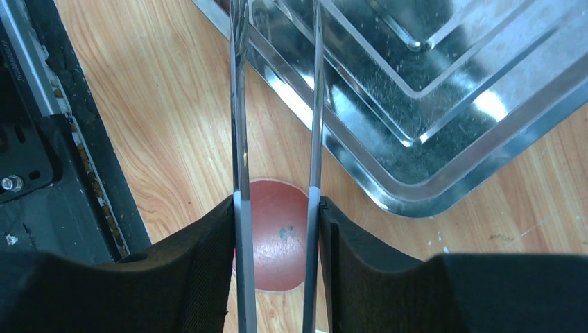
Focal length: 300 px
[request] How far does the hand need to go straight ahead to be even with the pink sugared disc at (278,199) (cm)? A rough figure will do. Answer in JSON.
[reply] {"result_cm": 4}
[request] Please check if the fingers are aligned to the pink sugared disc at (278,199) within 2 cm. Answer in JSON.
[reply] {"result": false}
